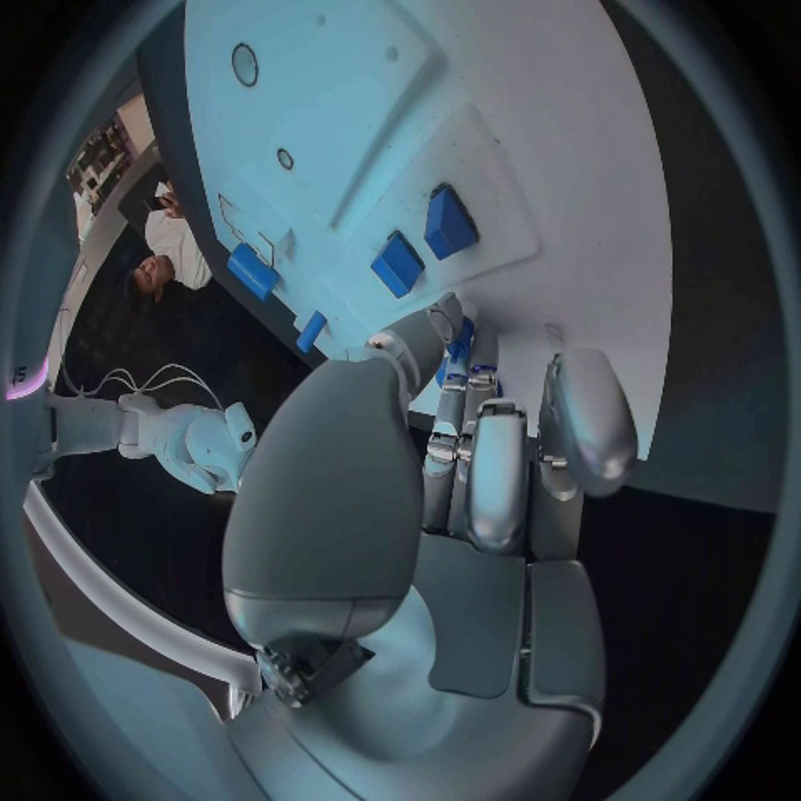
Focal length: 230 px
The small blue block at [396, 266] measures 2.2 cm across.
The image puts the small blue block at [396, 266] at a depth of 10.4 cm.
